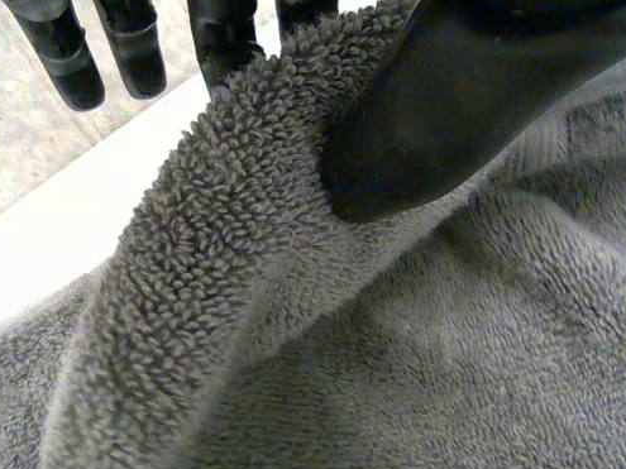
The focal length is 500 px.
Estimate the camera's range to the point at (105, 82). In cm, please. 61.4 centimeters.
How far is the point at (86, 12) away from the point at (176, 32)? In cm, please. 12.0 centimeters.
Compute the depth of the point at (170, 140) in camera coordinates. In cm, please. 54.0 centimeters.
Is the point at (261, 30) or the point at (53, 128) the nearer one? The point at (53, 128).
